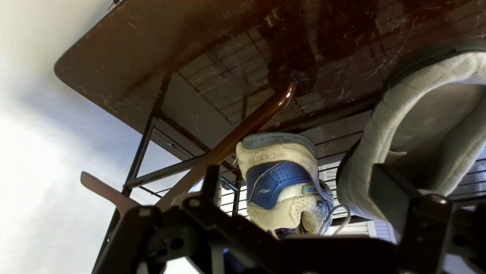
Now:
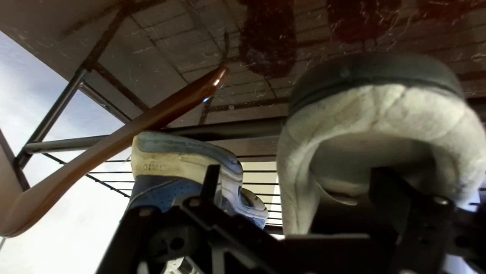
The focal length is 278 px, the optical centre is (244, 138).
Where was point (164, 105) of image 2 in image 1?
[253, 117]
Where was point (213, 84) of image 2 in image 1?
[286, 97]
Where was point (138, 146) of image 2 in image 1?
[245, 147]
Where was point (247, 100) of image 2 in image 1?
[290, 115]
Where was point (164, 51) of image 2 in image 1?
[223, 88]
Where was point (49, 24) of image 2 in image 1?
[131, 86]
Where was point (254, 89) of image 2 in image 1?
[296, 104]
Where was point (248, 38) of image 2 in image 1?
[291, 63]
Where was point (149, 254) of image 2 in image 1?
on the gripper
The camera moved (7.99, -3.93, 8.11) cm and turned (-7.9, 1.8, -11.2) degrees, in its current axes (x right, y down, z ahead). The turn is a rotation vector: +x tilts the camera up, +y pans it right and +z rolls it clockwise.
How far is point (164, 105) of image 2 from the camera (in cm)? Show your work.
In image 1: (253, 117)
Lens distortion: small
Without the rotation = (253, 117) rotated by (7.9, -1.8, 11.2) degrees = (252, 79)
Disparity in x = 252 − 164 = 88 px
Pixels from centre = 252 − 244 = 8 px
Depth = (focal length × move right − pixels from centre × move ahead) ÷ disparity = (278 × 7.99 − 8 × 8.11) ÷ 88 = (2221.22 − 64.88) ÷ 88 = 2156.34 ÷ 88 = 24.5 cm
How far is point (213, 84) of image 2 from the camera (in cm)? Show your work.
In image 1: (286, 97)
Lens distortion: small
Without the rotation = (286, 97) rotated by (7.9, -1.8, 11.2) degrees = (289, 66)
Disparity in x = 289 − 213 = 76 px
Pixels from centre = 289 − 244 = 45 px
Depth = (focal length × move right − pixels from centre × move ahead) ÷ disparity = (278 × 7.99 − 45 × 8.11) ÷ 76 = (2221.22 − 364.95) ÷ 76 = 1856.27 ÷ 76 = 24.4 cm
